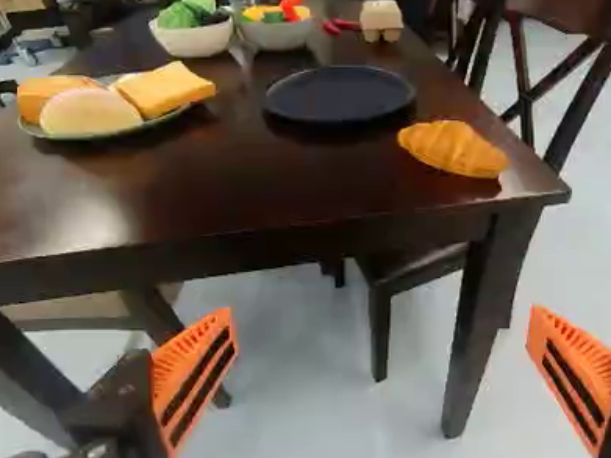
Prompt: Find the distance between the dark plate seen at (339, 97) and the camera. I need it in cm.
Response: 63.3 cm

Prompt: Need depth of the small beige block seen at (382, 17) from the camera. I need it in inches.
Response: 33.7 in

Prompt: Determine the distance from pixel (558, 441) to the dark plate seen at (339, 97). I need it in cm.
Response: 91.0 cm

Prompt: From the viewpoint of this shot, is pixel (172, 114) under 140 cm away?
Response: yes

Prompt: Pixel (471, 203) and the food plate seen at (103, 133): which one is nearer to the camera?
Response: pixel (471, 203)

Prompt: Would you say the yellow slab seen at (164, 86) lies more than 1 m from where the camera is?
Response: no

